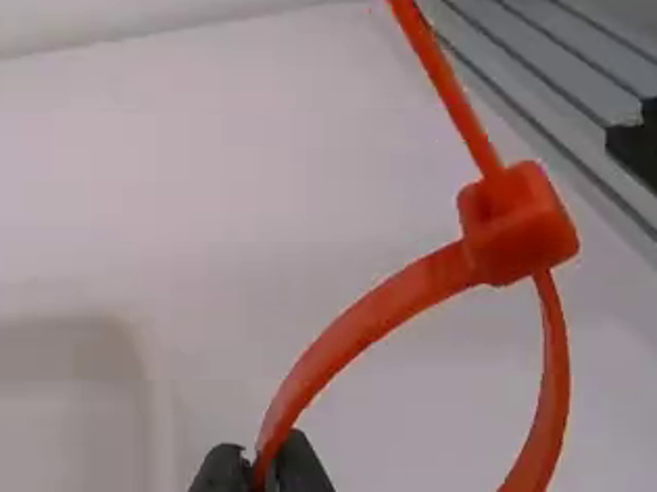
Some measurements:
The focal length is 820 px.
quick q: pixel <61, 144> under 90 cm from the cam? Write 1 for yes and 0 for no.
1

